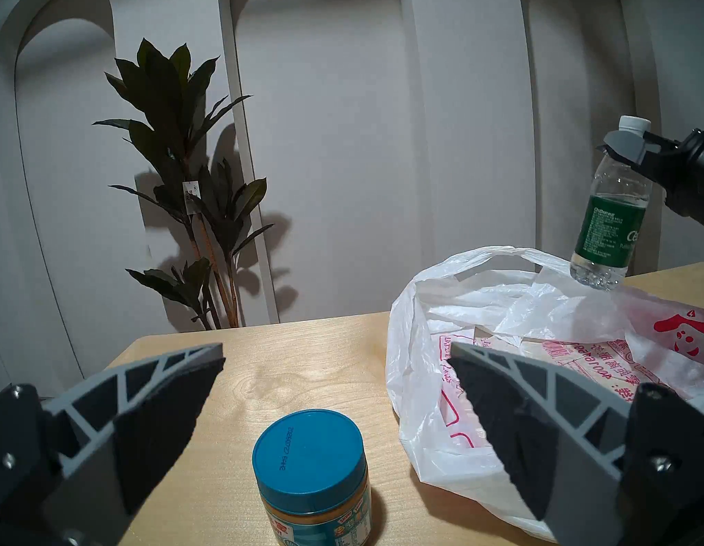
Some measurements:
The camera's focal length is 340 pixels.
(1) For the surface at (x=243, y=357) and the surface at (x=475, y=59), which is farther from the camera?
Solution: The surface at (x=475, y=59).
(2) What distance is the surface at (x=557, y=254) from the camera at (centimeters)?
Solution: Approximately 177 cm.
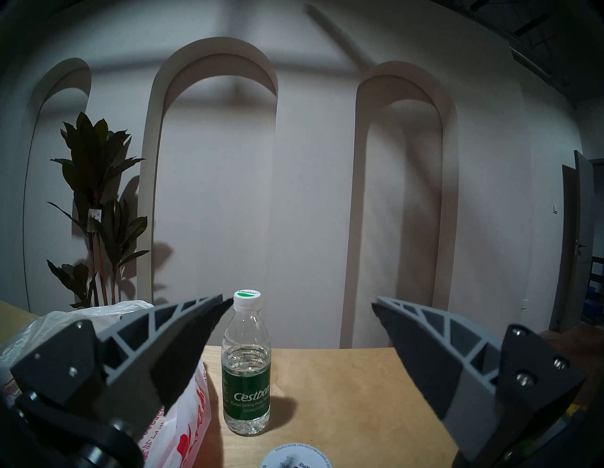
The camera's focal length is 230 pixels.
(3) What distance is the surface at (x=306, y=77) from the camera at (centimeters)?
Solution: Approximately 136 cm.
